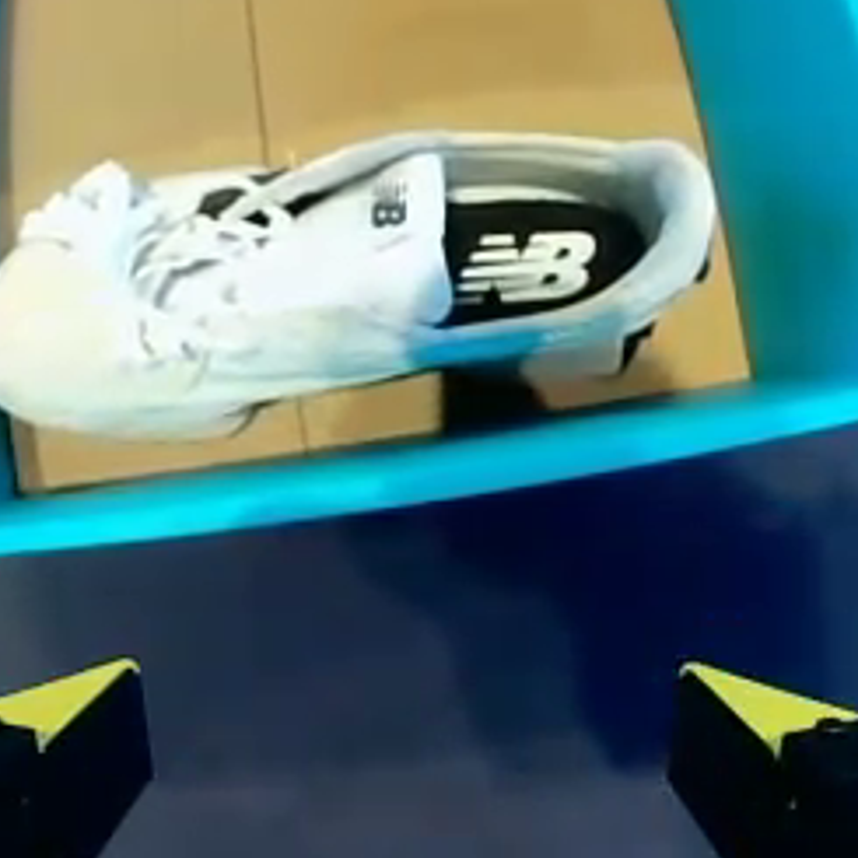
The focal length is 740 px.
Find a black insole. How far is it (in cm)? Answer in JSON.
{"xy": [523, 257], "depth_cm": 28.1}
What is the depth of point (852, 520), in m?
0.33
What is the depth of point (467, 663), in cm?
32.9
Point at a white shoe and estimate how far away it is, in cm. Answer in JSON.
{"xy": [159, 309], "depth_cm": 23.8}
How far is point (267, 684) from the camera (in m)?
0.33
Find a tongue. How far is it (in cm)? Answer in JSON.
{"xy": [358, 250], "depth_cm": 21.2}
